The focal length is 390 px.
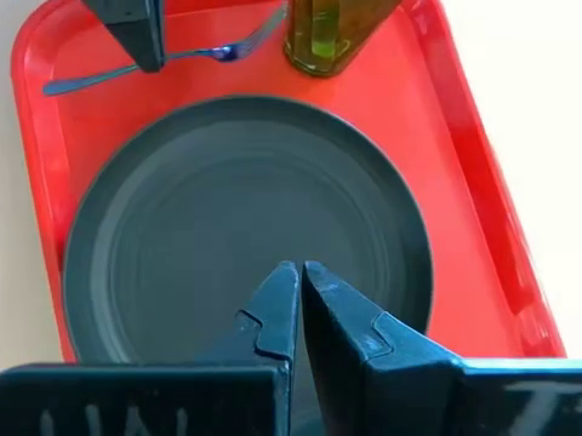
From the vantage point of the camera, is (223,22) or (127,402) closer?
(127,402)

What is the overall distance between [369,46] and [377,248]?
0.19 meters

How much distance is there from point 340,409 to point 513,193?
1.222ft

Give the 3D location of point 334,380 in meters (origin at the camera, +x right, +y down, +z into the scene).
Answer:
(0.008, 0.031, 0.076)

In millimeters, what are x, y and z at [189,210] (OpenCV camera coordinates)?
(-82, -6, 314)

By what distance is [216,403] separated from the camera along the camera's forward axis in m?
0.04

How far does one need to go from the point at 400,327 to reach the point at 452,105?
1.112 feet

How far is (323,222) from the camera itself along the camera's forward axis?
327mm

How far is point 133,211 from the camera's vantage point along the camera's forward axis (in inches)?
12.00

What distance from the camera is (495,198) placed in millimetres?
345

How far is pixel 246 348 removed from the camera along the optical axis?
0.06 m

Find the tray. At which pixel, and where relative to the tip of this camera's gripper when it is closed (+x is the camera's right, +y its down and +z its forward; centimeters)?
(43, 159), offset (-19.2, -6.3, 17.7)

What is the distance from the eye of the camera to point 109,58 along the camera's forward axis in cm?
32.3

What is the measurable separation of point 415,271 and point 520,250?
0.323 feet

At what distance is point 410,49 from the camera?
0.38 metres

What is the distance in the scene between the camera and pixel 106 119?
0.32 m
